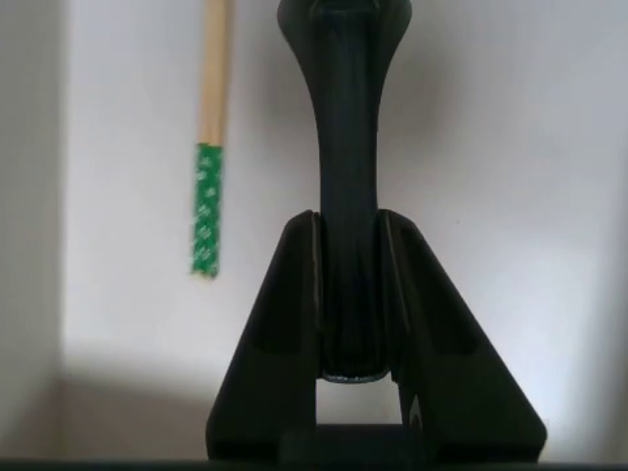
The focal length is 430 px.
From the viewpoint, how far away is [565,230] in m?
0.227

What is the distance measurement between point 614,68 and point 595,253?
9.4cm

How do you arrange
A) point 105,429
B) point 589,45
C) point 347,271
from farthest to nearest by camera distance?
point 105,429, point 589,45, point 347,271

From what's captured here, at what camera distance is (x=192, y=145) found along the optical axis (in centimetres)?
24.1

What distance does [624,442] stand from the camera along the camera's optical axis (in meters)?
0.228

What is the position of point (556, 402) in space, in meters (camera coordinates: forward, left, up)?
(0.238, -0.137, -0.094)

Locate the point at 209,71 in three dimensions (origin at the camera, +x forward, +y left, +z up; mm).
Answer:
(232, 56, 89)

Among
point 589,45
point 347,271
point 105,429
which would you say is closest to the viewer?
point 347,271

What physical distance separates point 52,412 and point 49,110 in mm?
188

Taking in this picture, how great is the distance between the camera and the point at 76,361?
0.898ft

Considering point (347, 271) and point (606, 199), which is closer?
point (347, 271)

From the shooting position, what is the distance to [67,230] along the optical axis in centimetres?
25.5

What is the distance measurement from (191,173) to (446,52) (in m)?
0.153

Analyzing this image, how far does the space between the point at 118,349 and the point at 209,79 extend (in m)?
0.174

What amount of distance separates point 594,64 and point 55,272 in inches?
12.49

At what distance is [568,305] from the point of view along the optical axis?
0.231 metres

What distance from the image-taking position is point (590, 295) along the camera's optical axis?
0.753 feet

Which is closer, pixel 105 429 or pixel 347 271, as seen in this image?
pixel 347 271

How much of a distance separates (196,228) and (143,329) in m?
0.075

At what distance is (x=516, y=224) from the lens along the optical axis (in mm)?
230

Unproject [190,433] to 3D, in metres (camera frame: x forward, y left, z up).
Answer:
(0.272, 0.079, -0.127)

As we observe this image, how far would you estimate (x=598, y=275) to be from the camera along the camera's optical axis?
0.228 meters

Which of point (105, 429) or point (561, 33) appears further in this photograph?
point (105, 429)
